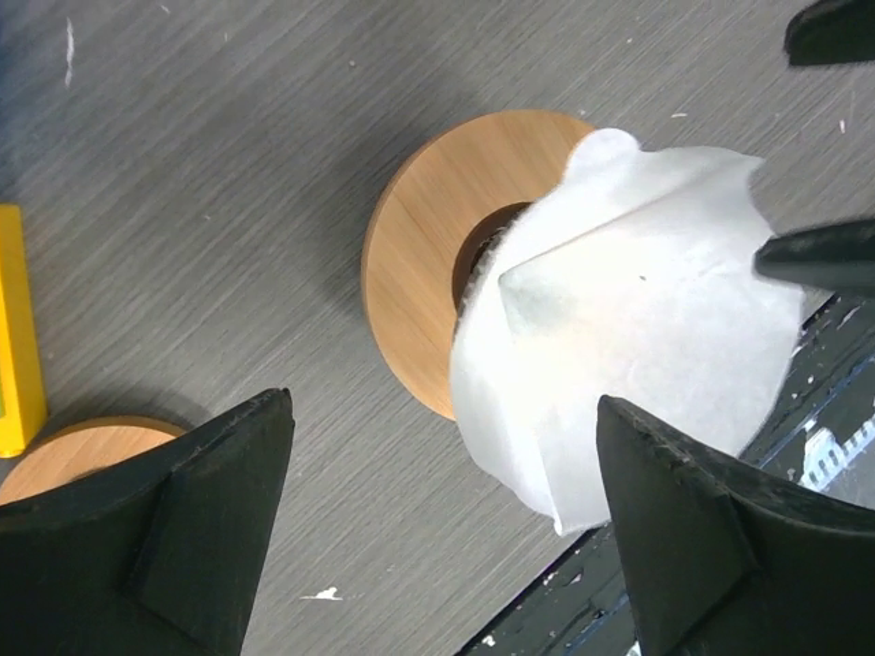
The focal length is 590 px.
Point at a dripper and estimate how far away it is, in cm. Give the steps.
Pixel: (420, 261)
Opposite edges: (388, 365), (511, 111)
Apparent size = sqrt((511 - 388)^2 + (365 - 111)^2) = 282 px
Actual size: about 9.8 cm
Depth = focal length * actual size / apparent size = 590 * 9.8 / 282 = 20.5 cm
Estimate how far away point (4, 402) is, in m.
0.232
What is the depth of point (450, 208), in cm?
20.4
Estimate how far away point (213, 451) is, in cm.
10.1
